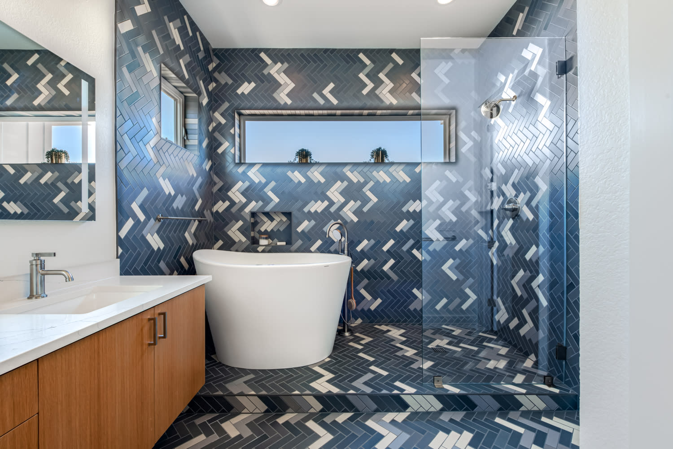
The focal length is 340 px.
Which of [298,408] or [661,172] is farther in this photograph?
[298,408]

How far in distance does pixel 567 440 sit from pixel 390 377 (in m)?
0.97

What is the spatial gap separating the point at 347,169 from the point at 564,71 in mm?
1908

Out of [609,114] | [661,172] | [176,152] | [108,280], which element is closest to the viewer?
[661,172]

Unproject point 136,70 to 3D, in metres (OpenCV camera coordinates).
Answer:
(-1.29, -0.99, 2.18)

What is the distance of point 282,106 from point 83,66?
6.11 ft

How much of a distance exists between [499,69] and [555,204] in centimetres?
95

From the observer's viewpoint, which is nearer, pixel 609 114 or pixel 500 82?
pixel 609 114

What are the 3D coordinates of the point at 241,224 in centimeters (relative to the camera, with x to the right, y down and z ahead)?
(-97, 0, 344)

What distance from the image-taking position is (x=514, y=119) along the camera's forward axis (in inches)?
88.7

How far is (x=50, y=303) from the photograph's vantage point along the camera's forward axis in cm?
139

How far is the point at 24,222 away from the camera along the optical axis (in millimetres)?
1397

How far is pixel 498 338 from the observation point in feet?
7.36

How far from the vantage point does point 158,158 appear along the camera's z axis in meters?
2.44

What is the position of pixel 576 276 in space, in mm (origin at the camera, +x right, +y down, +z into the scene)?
(1447, 313, 2039)

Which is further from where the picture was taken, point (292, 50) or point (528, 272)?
point (292, 50)

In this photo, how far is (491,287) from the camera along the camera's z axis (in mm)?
2256

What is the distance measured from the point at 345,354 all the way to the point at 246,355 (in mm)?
748

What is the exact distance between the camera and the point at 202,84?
3.16 meters

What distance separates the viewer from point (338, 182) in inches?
136

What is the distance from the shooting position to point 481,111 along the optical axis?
2.22m

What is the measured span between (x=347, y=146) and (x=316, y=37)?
1.07m

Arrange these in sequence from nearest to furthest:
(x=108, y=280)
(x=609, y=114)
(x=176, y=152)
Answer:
(x=609, y=114)
(x=108, y=280)
(x=176, y=152)
